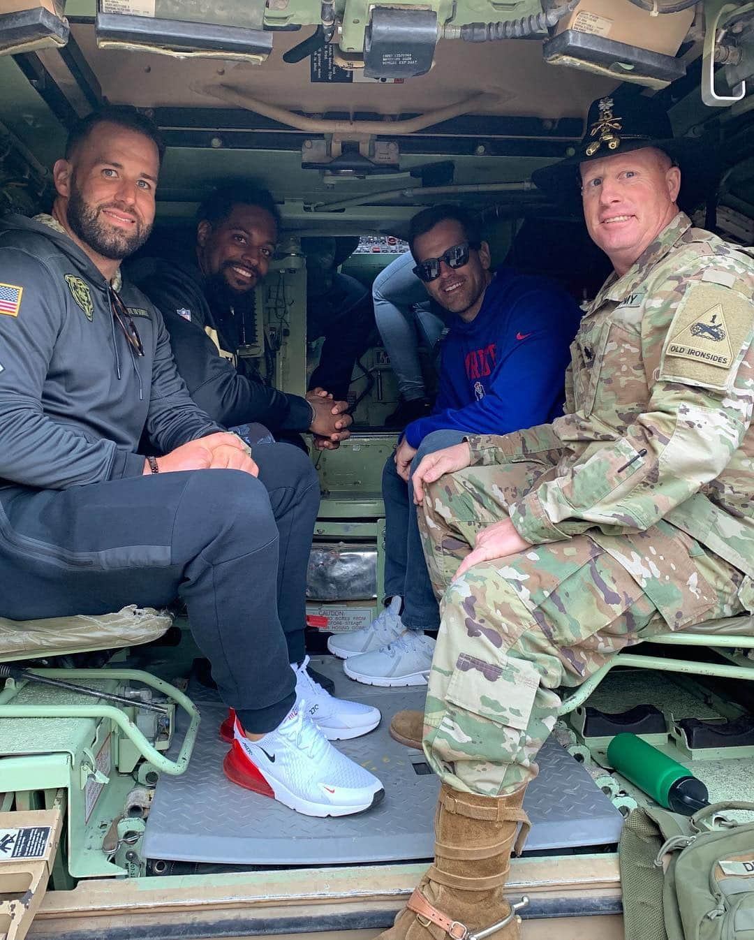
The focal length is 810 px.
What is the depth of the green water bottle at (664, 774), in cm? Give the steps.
Endpoints: (610, 741), (702, 808)
True size ≈ 30.0 cm
Apparent size = √((702 - 610)² + (808 - 741)²) = 114 px
Distance from the camera = focal length × true size / apparent size = 810 × 30.0 / 114 = 213.2 cm
